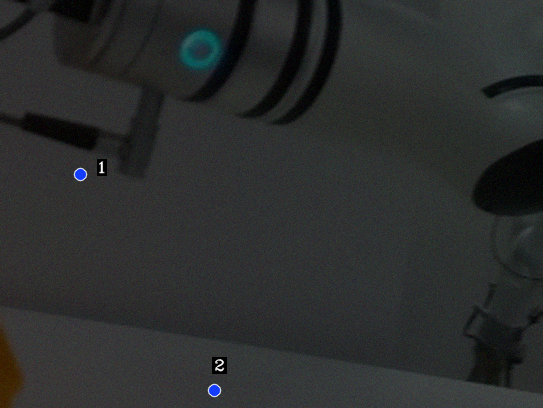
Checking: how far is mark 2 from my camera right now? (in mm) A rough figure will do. 693 mm.
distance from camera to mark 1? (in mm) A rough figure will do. 828 mm.
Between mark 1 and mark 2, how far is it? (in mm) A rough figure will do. 216 mm.
